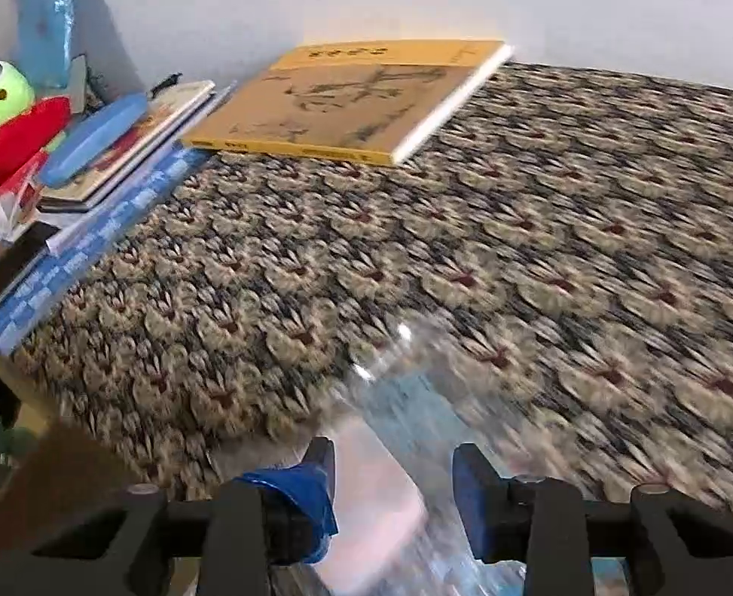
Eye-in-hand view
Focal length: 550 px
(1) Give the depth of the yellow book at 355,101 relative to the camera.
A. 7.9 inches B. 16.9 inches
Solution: B
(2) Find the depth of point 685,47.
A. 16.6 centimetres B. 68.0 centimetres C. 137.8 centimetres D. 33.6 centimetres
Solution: D
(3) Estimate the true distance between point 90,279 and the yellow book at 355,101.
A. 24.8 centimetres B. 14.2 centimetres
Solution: A
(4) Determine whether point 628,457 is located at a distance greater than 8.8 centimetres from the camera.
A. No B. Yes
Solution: B
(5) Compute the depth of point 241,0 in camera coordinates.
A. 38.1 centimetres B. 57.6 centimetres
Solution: B
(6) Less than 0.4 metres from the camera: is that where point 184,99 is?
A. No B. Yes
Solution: A
